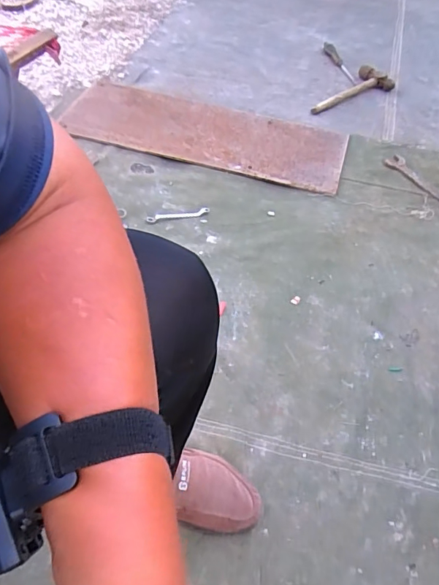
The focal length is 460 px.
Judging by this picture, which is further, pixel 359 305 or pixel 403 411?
pixel 359 305

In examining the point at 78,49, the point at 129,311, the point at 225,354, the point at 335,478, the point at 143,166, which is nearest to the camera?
the point at 129,311

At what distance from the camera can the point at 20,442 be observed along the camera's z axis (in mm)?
210

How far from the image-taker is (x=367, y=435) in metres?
0.733

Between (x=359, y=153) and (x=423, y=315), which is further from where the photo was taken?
(x=359, y=153)

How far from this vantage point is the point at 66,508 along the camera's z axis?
198 millimetres

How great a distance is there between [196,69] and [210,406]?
1.136 metres

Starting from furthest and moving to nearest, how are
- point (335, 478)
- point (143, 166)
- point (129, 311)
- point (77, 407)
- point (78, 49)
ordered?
1. point (78, 49)
2. point (143, 166)
3. point (335, 478)
4. point (129, 311)
5. point (77, 407)

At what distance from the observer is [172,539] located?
20.0cm

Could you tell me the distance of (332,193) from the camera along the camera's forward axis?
1072 mm

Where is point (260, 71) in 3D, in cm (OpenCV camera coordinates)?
(12.5, -67.4, 139.9)

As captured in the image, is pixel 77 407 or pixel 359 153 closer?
pixel 77 407

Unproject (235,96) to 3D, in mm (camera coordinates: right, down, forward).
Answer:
(47, -571, 1341)

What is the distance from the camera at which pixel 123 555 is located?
185 mm

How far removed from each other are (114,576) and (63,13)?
203.6 cm

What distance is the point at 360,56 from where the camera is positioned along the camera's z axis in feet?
4.866

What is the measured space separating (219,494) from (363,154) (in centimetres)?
88.9

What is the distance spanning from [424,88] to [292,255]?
739 millimetres

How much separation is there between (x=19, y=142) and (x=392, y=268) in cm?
84.3

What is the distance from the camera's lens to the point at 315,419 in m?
0.749

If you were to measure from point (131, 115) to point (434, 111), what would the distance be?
2.733 feet

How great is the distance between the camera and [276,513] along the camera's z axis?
0.666m

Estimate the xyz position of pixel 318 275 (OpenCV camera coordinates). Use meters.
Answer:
(0.204, -0.034, 0.934)
